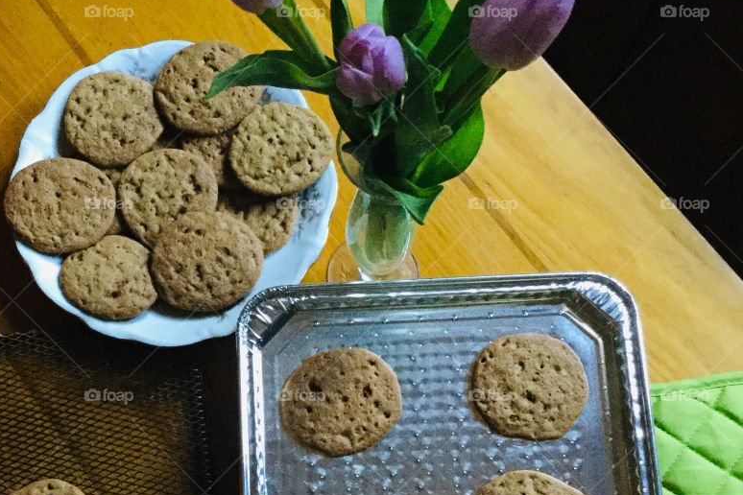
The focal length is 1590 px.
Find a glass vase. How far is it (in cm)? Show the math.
Position in the image: (373, 234)
Opposite edges: (342, 137), (382, 278)
Apparent size = √((382 - 342)² + (278 - 137)²) = 147 px
True size ≈ 9.9 cm
Distance = focal length × true size / apparent size = 1590 × 9.9 / 147 = 107.1 cm
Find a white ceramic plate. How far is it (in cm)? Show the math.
Position in the image: (155, 317)
Opposite edges: (35, 117), (296, 282)
Apparent size = √((296 - 35)² + (282 - 117)²) = 309 px
True size ≈ 21.3 cm
Distance = focal length × true size / apparent size = 1590 × 21.3 / 309 = 109.6 cm
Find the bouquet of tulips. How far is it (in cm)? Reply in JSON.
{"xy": [413, 17], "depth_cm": 88.9}
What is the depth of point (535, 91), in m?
1.152
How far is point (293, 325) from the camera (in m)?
1.090
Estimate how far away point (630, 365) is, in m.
1.073
